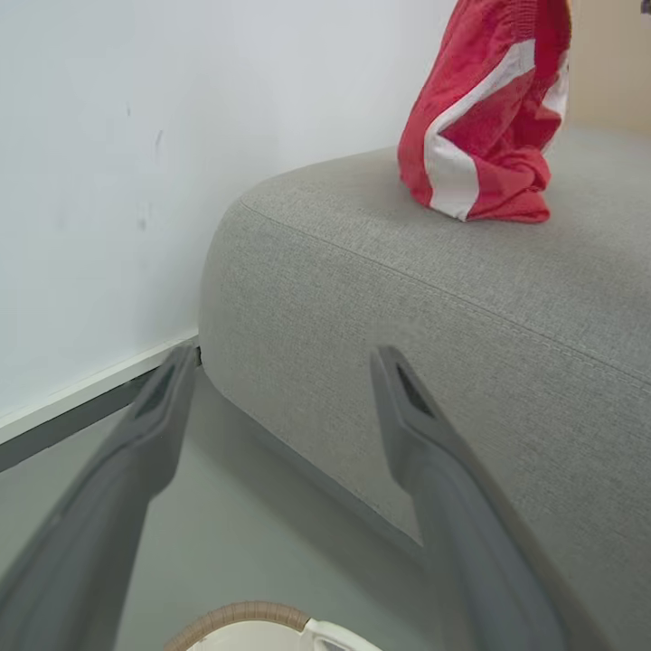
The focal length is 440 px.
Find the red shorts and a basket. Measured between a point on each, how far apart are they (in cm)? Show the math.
Red shorts: pixel (487, 118), depth ≈ 32.7 cm
Basket: pixel (243, 614), depth ≈ 28.9 cm
Gap in the image plane ≈ 39.9 cm
Depth gap = 32.7 − 28.9 = 3.8 cm
Distance = √(gap in the image plane² + depth gap²) = √(39.9² + 3.8²) = 40.1 cm
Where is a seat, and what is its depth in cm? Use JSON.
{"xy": [514, 362], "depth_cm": 29.0}
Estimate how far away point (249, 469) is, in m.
0.551
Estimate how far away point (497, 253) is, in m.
0.328
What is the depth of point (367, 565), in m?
0.465
